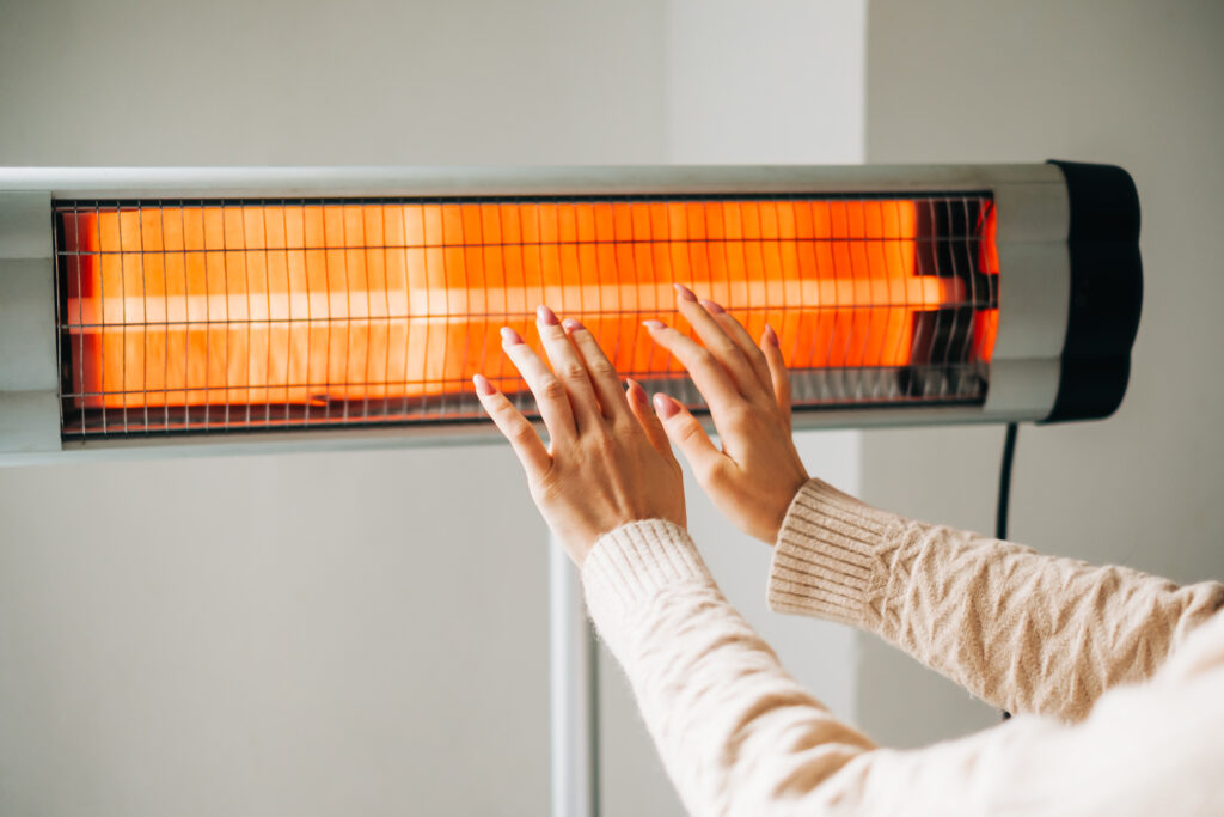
distance from camera to the orange glowing heating element seen at <471, 288>: 70.6 cm.
the ribbed knit cuff seen at <830, 556> distance from viewpoint: 68.0 cm.
the ribbed knit cuff seen at <830, 556> width: 8.1 cm.
approx. length of the orange glowing heating element seen at <471, 288>: 61.1 cm.
the black plastic end cap seen at <1100, 291> grasp width: 4.8 cm.
real length of the black plastic end cap seen at <1100, 291>: 17.8 cm.
